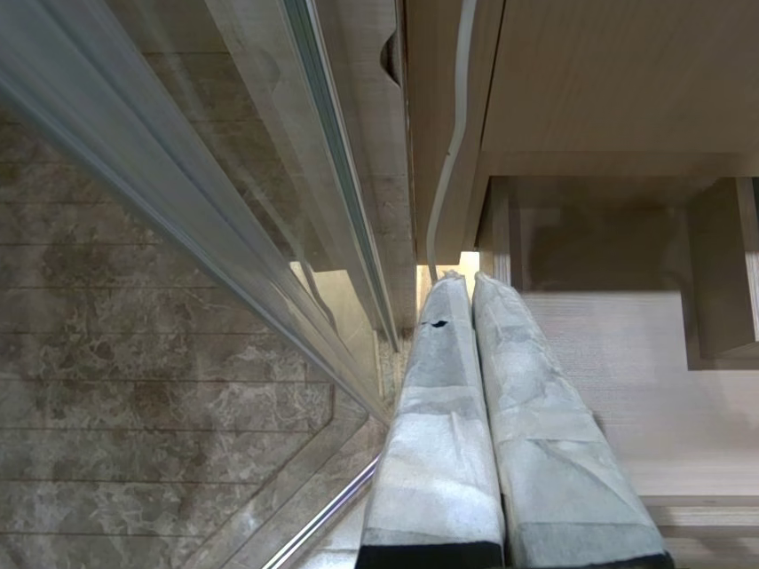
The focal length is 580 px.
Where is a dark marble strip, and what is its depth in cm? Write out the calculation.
Pixel: (81, 357)
Endpoints: (106, 379), (107, 334)
Size in pixels = √((107 - 106)² + (379 - 334)²) = 45 px
True size ≈ 6.5 cm
Distance from the camera = focal length · true size / size in pixels = 580 · 6.5 / 45 = 83.8 cm
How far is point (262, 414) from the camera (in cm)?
82.0
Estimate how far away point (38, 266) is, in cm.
86.0
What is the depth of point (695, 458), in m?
0.632
